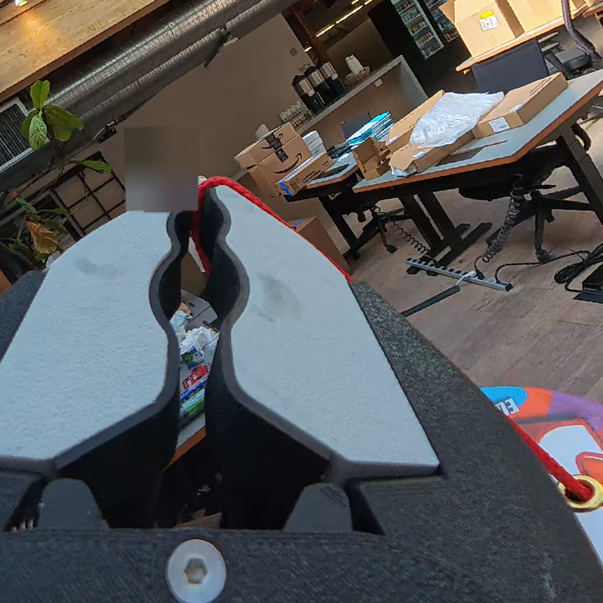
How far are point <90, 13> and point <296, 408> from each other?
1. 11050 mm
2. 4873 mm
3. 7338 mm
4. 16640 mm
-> 2
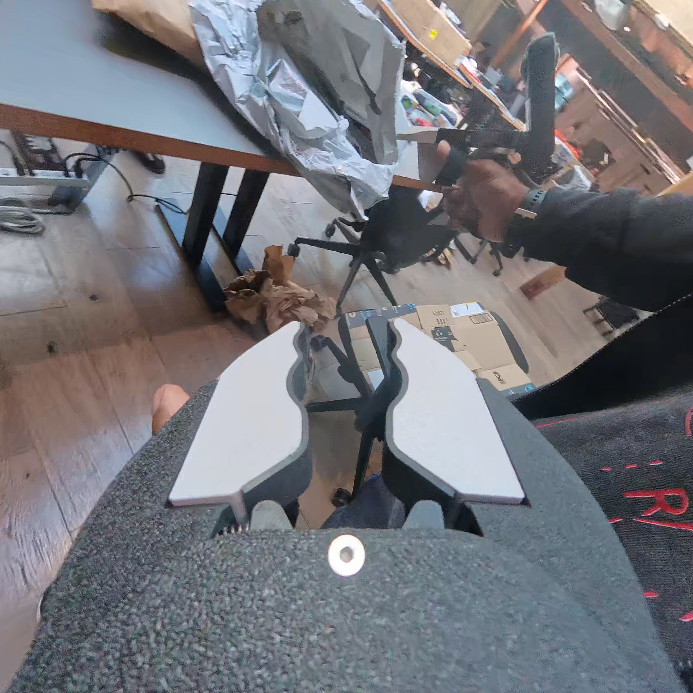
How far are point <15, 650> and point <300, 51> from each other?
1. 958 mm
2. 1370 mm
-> 2
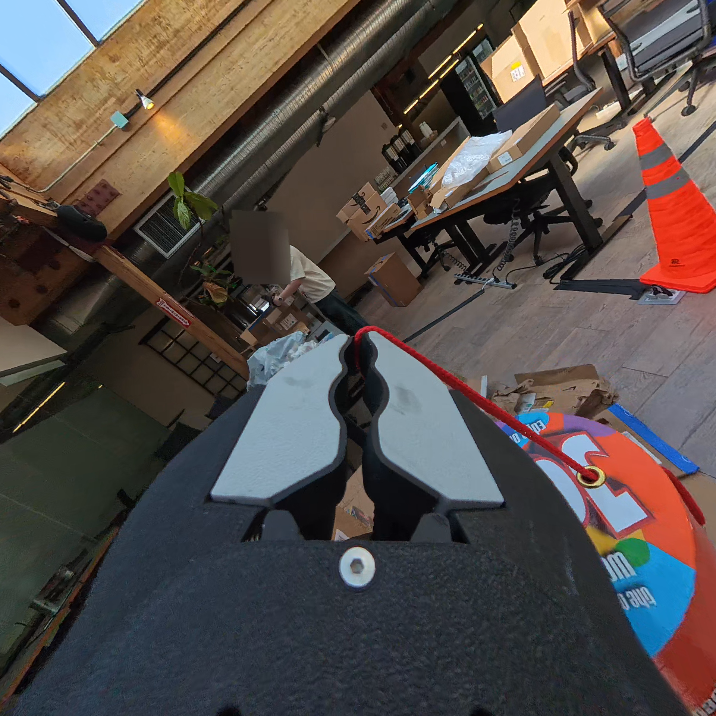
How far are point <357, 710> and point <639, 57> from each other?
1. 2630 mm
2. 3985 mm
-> 2
